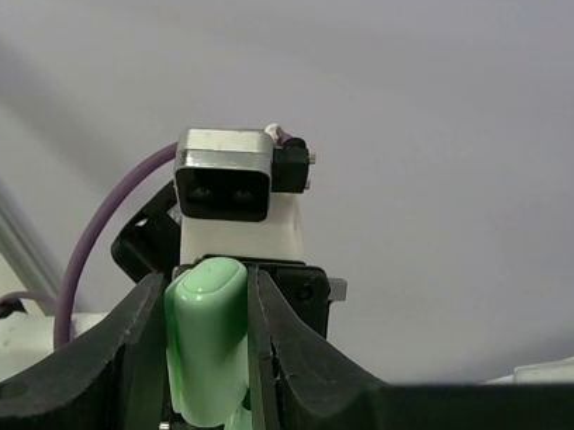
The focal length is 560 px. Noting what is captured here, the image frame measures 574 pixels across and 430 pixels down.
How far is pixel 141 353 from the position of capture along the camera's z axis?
97 mm

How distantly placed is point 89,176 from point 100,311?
0.189 meters

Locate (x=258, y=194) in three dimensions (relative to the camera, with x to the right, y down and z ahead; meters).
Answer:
(-0.013, -0.009, 0.244)

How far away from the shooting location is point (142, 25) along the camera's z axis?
58.6 cm

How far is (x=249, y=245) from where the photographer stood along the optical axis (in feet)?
0.827

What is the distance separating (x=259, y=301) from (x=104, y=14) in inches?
21.96

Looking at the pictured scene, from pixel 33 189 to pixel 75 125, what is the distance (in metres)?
0.110

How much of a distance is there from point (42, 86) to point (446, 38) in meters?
0.446

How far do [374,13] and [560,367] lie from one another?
0.427 meters

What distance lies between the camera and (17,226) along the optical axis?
2.272ft

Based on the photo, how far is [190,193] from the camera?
0.244 metres

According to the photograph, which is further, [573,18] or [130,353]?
[573,18]

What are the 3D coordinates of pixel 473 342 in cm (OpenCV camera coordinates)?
(22.1, 15.2, 69.1)

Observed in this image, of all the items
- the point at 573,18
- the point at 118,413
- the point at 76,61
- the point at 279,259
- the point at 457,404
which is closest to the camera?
the point at 457,404

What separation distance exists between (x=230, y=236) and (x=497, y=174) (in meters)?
0.437

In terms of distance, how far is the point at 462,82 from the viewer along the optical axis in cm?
57.9

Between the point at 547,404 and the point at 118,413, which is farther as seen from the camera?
the point at 118,413

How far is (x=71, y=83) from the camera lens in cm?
61.9

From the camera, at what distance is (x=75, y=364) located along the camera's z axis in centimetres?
8.3

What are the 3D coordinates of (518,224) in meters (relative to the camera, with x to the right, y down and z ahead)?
(0.248, 0.010, 0.628)

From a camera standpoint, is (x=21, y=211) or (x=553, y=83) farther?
(x=21, y=211)

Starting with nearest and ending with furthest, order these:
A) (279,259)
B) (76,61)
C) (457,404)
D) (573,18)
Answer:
(457,404)
(279,259)
(573,18)
(76,61)

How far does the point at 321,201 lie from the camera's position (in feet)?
2.129
